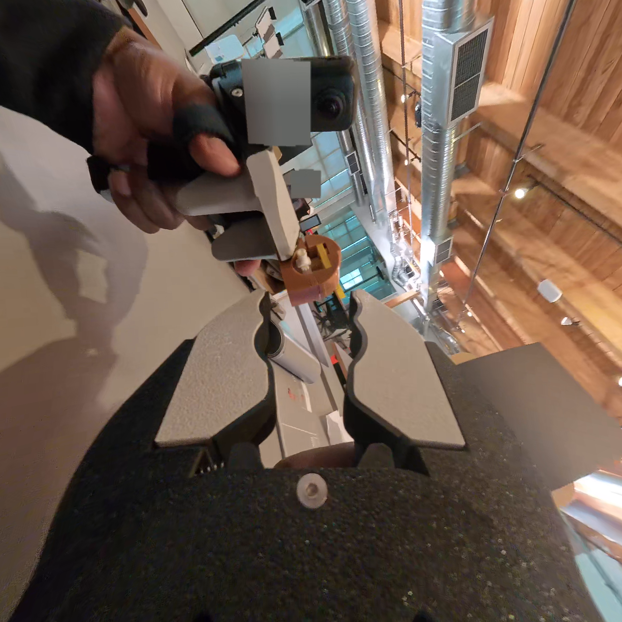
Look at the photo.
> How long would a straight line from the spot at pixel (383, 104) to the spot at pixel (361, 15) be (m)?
Around 1.24 m
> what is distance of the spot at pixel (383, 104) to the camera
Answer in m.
Around 4.56 m
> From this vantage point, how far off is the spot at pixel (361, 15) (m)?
Around 3.55 m
